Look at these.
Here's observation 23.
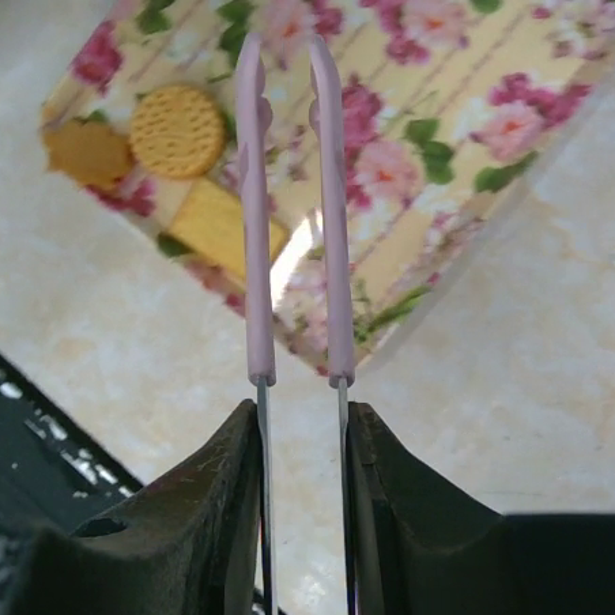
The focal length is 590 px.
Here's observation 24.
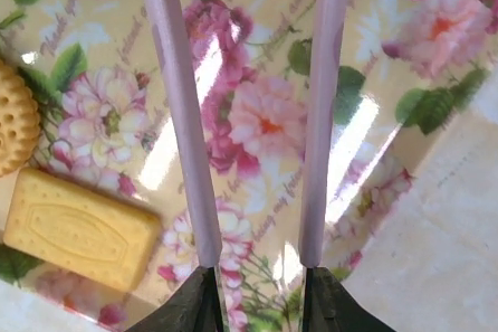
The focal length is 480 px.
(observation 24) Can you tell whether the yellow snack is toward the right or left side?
left

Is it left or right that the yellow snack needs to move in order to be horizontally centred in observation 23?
right

